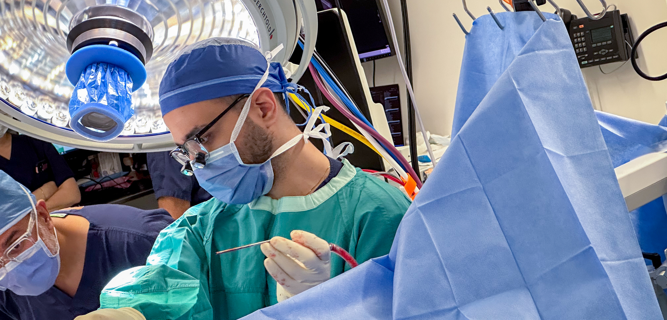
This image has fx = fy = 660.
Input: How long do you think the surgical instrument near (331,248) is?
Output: roughly 0.24 m
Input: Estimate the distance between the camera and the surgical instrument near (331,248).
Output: roughly 1.14 m
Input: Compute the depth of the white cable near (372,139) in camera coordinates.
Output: roughly 1.51 m
